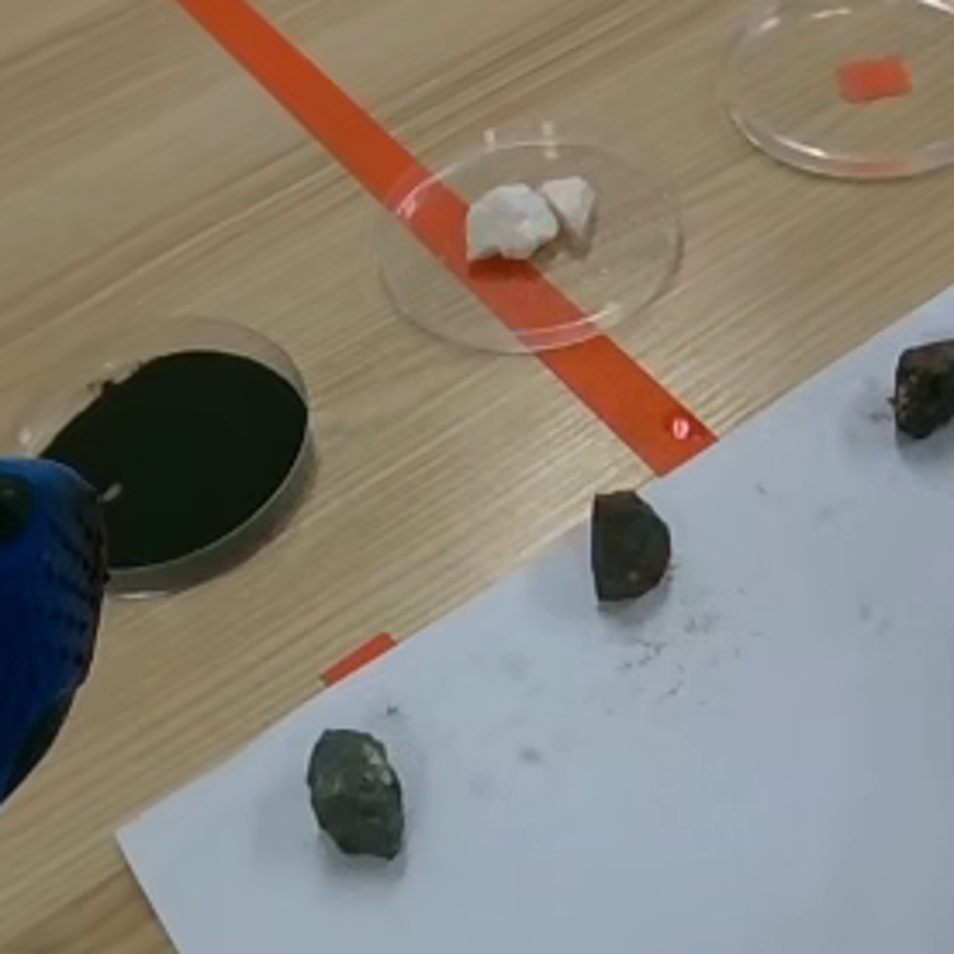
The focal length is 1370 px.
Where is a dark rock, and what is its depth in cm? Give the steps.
Location: (350, 772)
Endpoints: (356, 731), (356, 855)
Apparent span = 855 − 731 = 124 px
Real span ≈ 2.7 cm
Depth = focal length × real span / apparent span = 1370 × 2.7 / 124 = 29.8 cm
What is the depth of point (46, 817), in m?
0.32
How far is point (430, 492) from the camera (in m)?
0.36
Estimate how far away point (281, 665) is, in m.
0.34
